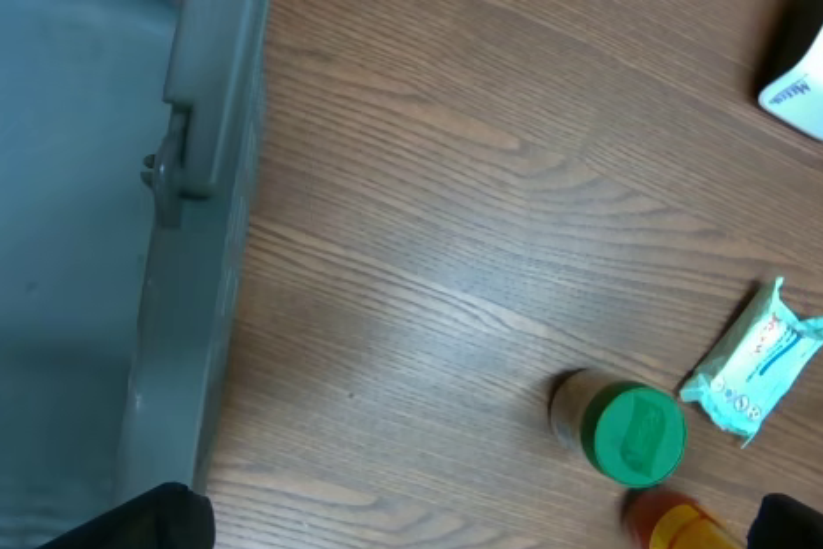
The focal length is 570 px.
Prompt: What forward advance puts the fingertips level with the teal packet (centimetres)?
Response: 30.7 cm.

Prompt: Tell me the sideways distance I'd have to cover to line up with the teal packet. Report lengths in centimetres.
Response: Right 20.9 cm.

